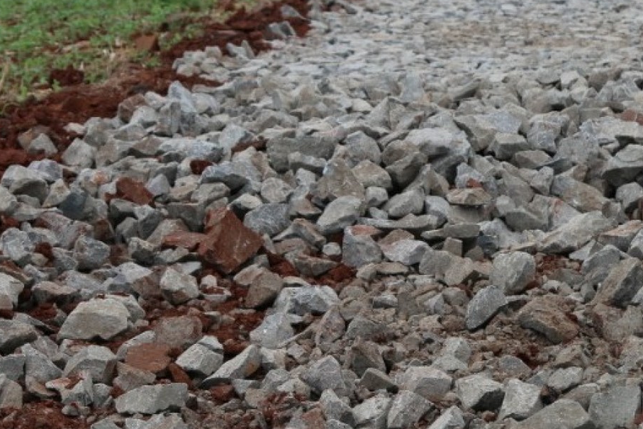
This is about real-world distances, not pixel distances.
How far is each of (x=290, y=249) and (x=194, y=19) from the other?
5.41 metres

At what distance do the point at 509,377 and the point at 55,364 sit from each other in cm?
207

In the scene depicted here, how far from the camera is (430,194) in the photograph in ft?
24.1

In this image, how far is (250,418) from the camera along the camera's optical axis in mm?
5292

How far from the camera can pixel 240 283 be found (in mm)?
6720

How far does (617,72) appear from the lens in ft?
29.0

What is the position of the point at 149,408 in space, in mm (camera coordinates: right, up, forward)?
(-716, -807, 5395)

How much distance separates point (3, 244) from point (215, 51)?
4.07 m

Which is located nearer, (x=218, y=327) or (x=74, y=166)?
(x=218, y=327)

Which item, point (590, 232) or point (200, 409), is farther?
point (590, 232)

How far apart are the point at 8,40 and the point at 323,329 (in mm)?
6286

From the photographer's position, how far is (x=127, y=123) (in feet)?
28.5

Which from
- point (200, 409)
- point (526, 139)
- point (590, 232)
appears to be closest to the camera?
point (200, 409)

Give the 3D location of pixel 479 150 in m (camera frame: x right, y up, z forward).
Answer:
(0.96, 0.39, 7.79)

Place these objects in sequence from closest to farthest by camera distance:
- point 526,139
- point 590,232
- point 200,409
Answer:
point 200,409 < point 590,232 < point 526,139

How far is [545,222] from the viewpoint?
273 inches

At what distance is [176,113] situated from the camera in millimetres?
8608

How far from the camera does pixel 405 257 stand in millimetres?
6730

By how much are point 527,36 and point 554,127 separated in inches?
139

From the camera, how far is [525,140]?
25.2ft

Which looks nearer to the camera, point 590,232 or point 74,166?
point 590,232

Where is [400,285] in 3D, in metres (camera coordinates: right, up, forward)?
(0.40, -0.35, 6.44)

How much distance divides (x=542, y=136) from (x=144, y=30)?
4.97 m
